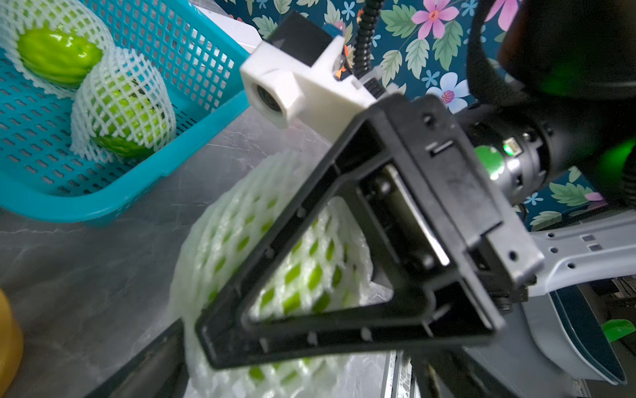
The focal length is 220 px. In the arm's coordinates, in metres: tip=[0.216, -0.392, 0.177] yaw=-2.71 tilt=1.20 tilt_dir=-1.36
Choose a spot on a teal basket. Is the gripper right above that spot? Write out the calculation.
Teal basket: at (56, 187)
Spot straight below the gripper: (307, 326)
Offset right in the picture ≈ -0.179 m
Offset up in the picture ≈ 0.116 m
Picture right, in the arm's axes = (cos(yaw), sin(yaw)) = (cos(-2.71), sin(-2.71)) = (-0.908, -0.418)
Picture up, in the arm's axes = (-sin(yaw), cos(yaw)) = (0.418, -0.908)
Move = offset right × picture right + offset up × picture up = -0.179 × (-0.908, -0.418) + 0.116 × (0.418, -0.908) = (0.211, -0.031) m
New position = tip + move = (0.216, -0.392) + (0.211, -0.031) = (0.427, -0.423) m
Distance to move = √(0.211² + (-0.031)²) = 0.213 m
Lined up (within 0.02 m)? 0.213 ≥ 0.02, so no
